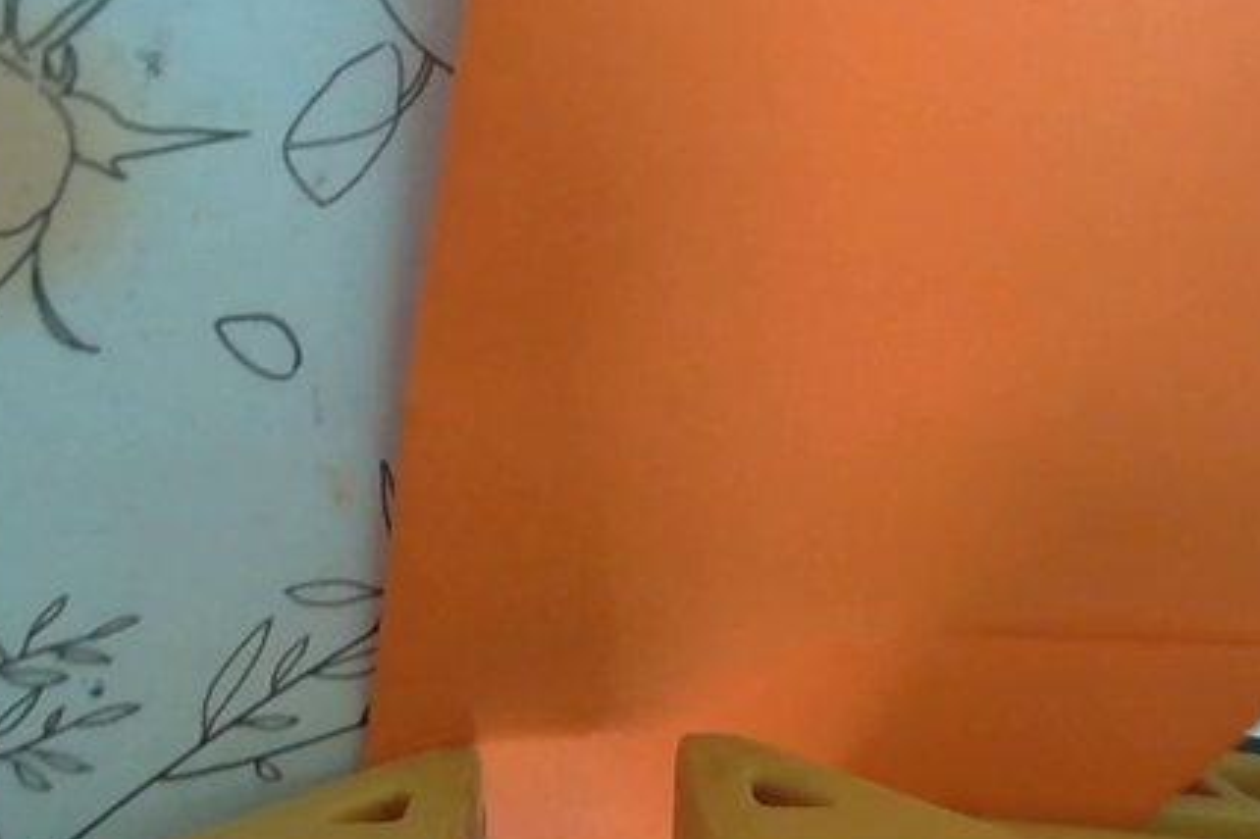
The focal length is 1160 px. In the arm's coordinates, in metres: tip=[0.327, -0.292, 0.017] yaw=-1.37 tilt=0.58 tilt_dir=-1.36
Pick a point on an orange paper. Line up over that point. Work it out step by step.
Orange paper: at (884, 416)
Spot straight below the gripper: (555, 770)
Offset right in the picture ≈ 0.033 m
Offset up in the picture ≈ 0.025 m
Picture right, in the arm's axes = (cos(yaw), sin(yaw)) = (cos(-1.37), sin(-1.37)) = (0.199, -0.980)
Picture up, in the arm's axes = (-sin(yaw), cos(yaw)) = (0.980, 0.199)
Move = offset right × picture right + offset up × picture up = 0.033 × (0.199, -0.980) + 0.025 × (0.980, 0.199) = (0.031, -0.027) m
New position = tip + move = (0.327, -0.292) + (0.031, -0.027) = (0.358, -0.319) m
Length of the move = √(0.031² + (-0.027)²) = 0.041 m
Lined up before moving (within 0.02 m)? 0.041 ≥ 0.02, so no
